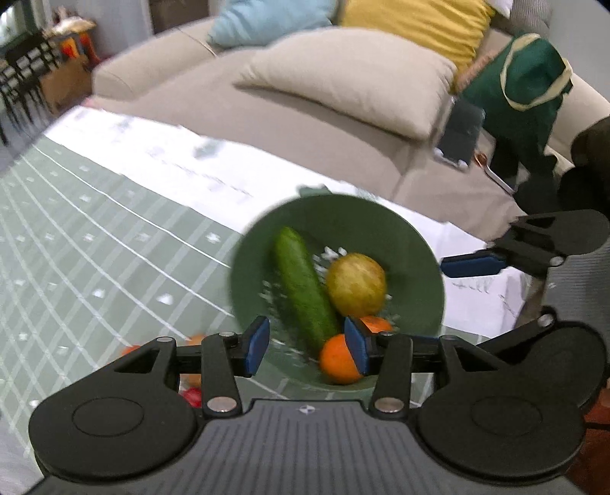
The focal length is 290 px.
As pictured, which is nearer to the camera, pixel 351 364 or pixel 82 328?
pixel 351 364

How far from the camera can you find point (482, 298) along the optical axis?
0.301m

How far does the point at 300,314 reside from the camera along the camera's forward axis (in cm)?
25.7

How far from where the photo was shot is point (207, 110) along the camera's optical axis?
51.0 centimetres

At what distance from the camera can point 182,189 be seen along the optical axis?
387 mm

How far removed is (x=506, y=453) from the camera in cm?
3.4

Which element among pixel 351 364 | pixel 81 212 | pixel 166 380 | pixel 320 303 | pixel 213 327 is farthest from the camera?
pixel 81 212

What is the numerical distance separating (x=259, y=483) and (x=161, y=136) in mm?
571

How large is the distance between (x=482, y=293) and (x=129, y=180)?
0.551m

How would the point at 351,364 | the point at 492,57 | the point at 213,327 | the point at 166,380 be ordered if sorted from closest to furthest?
the point at 166,380 → the point at 351,364 → the point at 213,327 → the point at 492,57

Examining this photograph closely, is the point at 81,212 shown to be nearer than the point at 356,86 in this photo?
Yes

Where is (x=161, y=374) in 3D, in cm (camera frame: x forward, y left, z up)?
(6.8, 4.1, -3.4)

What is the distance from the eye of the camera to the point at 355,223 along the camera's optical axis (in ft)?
0.991

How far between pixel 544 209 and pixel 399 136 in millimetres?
328

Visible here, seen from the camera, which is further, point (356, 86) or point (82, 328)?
point (356, 86)

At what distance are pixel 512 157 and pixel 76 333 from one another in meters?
0.832

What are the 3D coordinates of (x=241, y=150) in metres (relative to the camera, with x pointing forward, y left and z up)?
(0.437, 0.107, 0.169)

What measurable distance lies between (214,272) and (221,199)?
0.374 feet

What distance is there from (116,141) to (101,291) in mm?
354

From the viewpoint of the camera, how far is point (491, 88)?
43.4 cm

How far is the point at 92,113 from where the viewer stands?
547 millimetres

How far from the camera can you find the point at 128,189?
0.386 metres

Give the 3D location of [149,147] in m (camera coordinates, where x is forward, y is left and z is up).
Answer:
(0.445, 0.293, 0.198)
